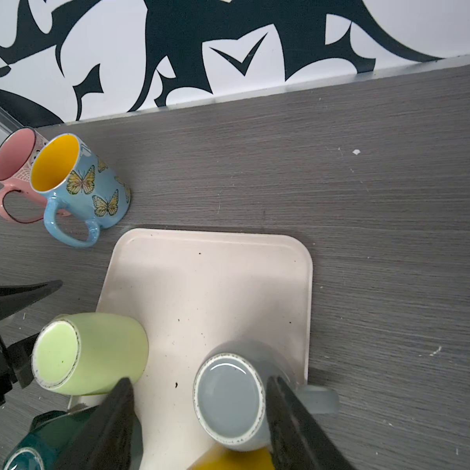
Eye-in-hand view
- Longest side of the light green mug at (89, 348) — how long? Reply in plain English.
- I'd put the light green mug at (89, 348) at 0.119 meters.
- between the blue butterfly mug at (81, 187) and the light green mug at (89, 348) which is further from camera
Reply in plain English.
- The blue butterfly mug lies farther out.
